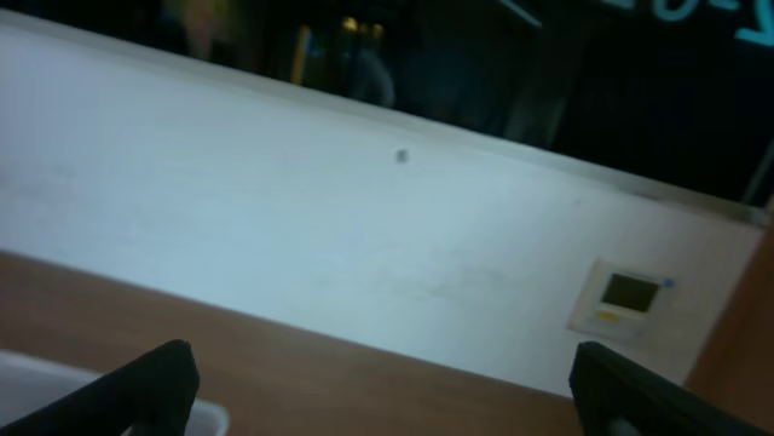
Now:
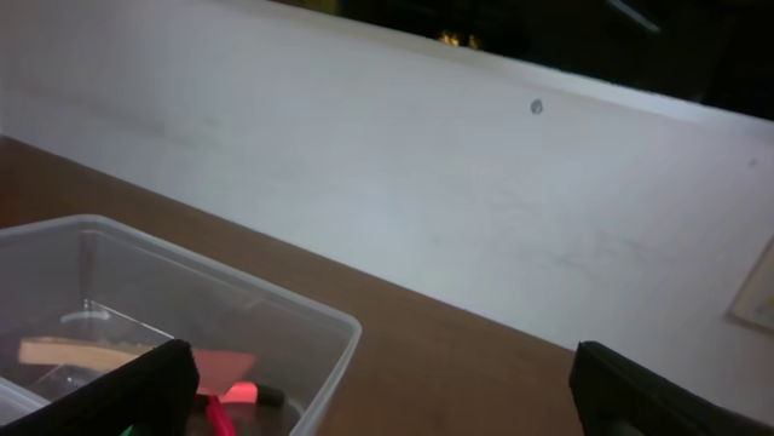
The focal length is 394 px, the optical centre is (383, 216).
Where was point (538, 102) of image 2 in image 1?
[405, 150]
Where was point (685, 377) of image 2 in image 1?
[543, 378]
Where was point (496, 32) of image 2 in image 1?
[363, 80]
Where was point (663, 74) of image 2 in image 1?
[511, 123]
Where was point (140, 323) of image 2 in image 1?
out of view
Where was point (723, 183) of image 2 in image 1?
[561, 218]
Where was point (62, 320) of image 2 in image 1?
out of view
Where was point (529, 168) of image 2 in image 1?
[402, 210]
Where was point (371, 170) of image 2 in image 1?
[252, 216]
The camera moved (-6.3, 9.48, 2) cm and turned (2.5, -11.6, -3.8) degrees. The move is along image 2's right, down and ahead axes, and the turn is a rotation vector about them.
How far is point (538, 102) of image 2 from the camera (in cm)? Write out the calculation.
Match in image 1: (405, 150)
Lens distortion: small
Without the rotation = (405, 150) rotated by (-2.5, 11.6, 3.8) degrees = (491, 170)
Parallax in y = 170 - 102 = 68 px
Pixels from centre = 170 - 216 = -46 px
Depth = (focal length · move down - pixels from centre · move ahead) / parallax = (394 · 9.48 - (-46) · 2) / 68 = (3735.12 - (-92)) / 68 = 3827.12 / 68 = 56.3 cm
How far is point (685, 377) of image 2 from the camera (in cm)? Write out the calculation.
Match in image 1: (543, 378)
Lens distortion: small
Without the rotation = (543, 378) rotated by (-2.5, 11.6, 3.8) degrees = (637, 433)
Parallax in y = 433 - 377 = 56 px
Pixels from centre = 433 - 216 = 217 px
Depth = (focal length · move down - pixels from centre · move ahead) / parallax = (394 · 9.48 - 217 · 2) / 56 = (3735.12 - 434) / 56 = 3301.12 / 56 = 58.9 cm
